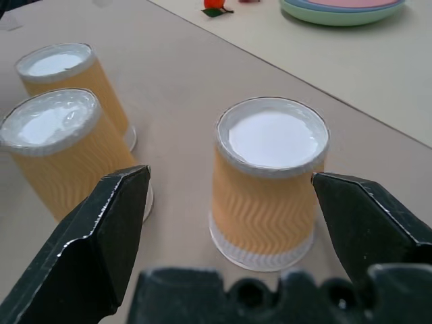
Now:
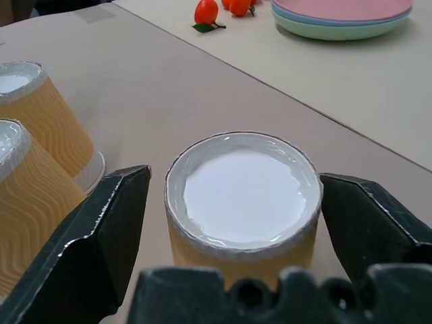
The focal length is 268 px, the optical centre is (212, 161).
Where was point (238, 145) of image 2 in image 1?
[266, 107]
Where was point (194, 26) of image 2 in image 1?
[203, 10]
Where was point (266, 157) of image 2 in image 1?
[287, 116]
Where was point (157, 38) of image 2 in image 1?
[168, 22]
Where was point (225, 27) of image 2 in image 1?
[233, 12]
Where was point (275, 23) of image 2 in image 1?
[280, 8]
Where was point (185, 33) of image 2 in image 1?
[195, 17]
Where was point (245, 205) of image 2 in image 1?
[275, 146]
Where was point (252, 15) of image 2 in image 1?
[258, 1]
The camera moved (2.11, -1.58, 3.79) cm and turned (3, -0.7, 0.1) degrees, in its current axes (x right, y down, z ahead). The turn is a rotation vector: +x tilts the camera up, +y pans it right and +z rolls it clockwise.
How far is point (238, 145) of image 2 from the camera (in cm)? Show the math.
Match in image 1: (266, 107)
Lens distortion: small
Without the rotation = (266, 107) rotated by (-3, 0.7, -0.1) degrees = (269, 121)
Disparity in x = 269 - 238 = 31 px
Pixels from centre = 269 - 212 = 57 px
Depth = (focal length * move right - pixels from centre * move ahead) / disparity = (268 * 2.11 - 57 * 3.79) / 31 = (565.48 - 216.03) / 31 = 349.45 / 31 = 11.3 cm
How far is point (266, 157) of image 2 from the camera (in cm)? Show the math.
Match in image 1: (287, 116)
Lens distortion: small
Without the rotation = (287, 116) rotated by (-3, 0.7, -0.1) degrees = (290, 130)
Disparity in y = 130 - 157 = -27 px
Pixels from centre = 130 - 161 = -31 px
Depth = (focal length * move down - pixels from centre * move ahead) / disparity = (268 * (-1.58) - (-31) * 3.79) / (-27) = (-423.44 - (-117.49)) / (-27) = -305.95 / (-27) = 11.3 cm
